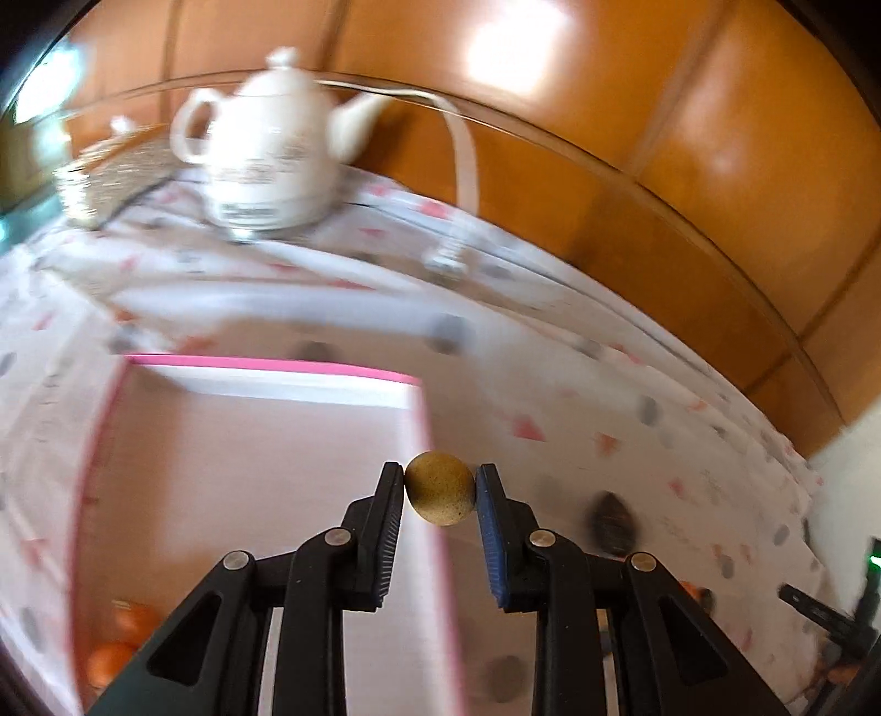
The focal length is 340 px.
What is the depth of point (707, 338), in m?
0.363
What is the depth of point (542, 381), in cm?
27.0
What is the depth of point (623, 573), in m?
0.061
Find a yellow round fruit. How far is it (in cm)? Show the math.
Location: (439, 483)
Opposite edges: (423, 453), (458, 522)
Apparent span = √((458 - 423)² + (522 - 453)²) = 77 px
True span ≈ 2.7 cm
Depth = focal length × true span / apparent span = 340 × 2.7 / 77 = 11.9 cm
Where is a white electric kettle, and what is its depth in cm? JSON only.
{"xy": [276, 142], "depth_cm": 21.0}
